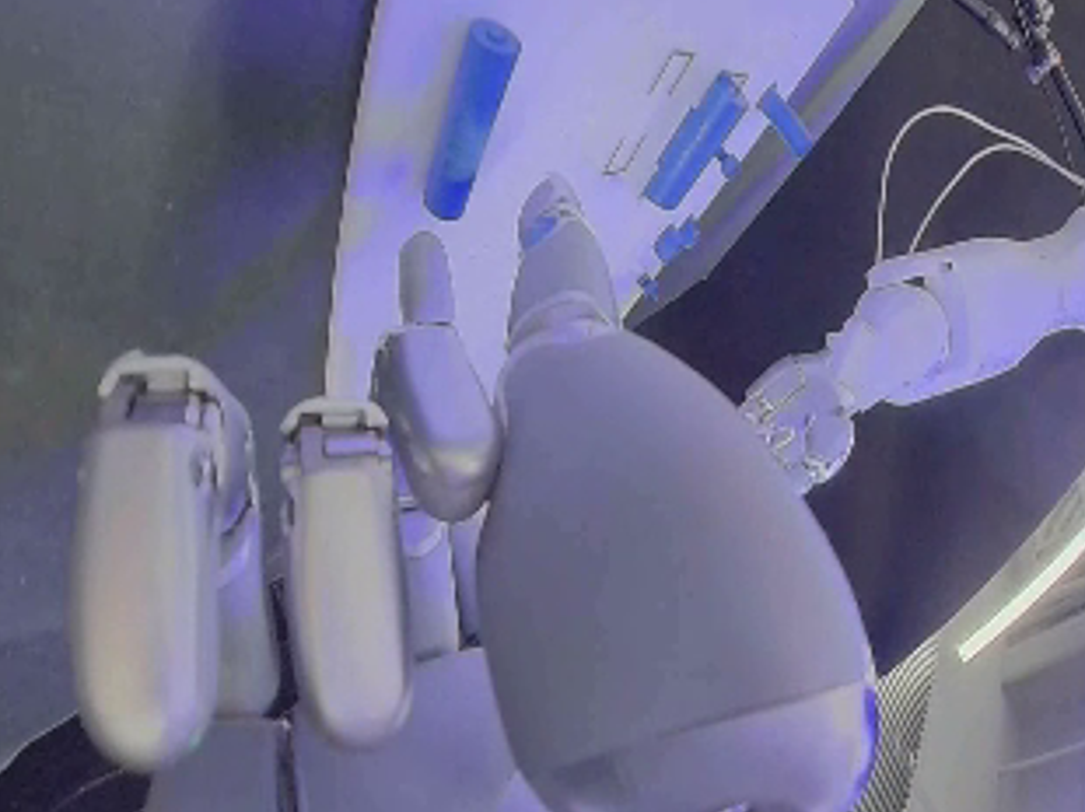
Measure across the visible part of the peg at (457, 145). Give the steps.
Physical size: about 4.9 cm
Edges: (435, 213), (499, 21)
Apparent size = sqrt((499 - 435)^2 + (213 - 21)^2) = 202 px
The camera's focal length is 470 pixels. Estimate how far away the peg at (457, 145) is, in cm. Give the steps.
Depth = focal length * physical size / apparent size = 470 * 4.9 / 202 = 11.4 cm
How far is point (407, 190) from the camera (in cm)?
14.1
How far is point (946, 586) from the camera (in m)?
0.810
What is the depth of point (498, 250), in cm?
21.0
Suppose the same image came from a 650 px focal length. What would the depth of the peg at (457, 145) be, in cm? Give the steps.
Depth = focal length * physical size / apparent size = 650 * 4.9 / 202 = 15.8 cm
